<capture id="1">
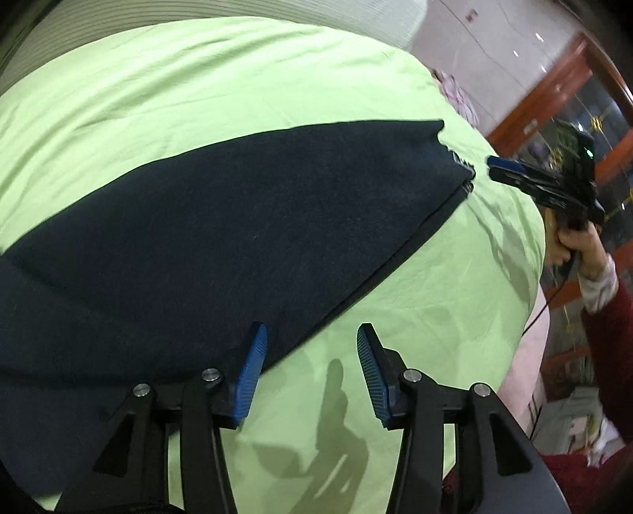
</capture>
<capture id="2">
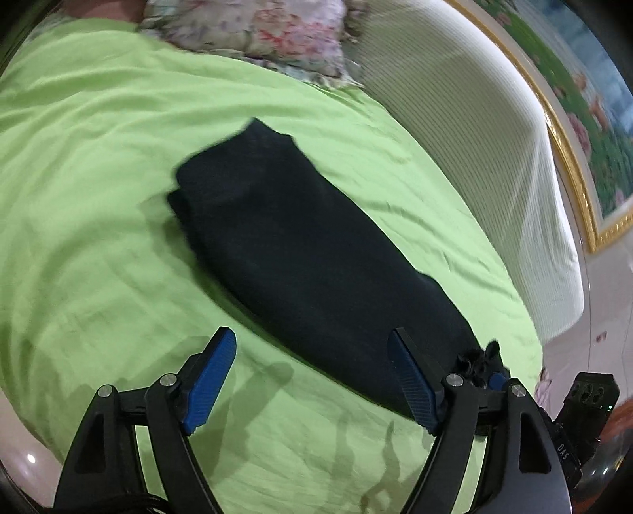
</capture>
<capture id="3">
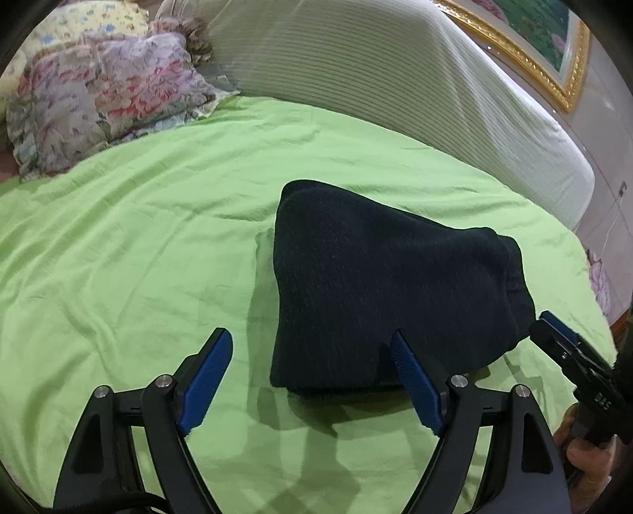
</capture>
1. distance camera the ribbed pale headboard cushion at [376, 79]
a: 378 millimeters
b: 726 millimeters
a
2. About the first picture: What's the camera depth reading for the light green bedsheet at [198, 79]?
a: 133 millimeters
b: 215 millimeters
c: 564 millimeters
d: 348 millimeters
b
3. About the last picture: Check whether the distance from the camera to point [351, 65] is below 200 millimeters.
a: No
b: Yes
a
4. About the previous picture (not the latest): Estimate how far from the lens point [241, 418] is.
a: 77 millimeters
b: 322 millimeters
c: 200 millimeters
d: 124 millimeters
d
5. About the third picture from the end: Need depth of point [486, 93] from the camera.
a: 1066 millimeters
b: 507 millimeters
a
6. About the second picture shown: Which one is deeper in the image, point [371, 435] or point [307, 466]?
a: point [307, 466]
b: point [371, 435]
b
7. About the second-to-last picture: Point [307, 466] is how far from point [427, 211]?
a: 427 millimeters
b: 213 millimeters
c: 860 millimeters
a
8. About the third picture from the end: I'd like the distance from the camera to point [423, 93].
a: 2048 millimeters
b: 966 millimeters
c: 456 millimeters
c
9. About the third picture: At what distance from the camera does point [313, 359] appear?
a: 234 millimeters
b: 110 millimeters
b
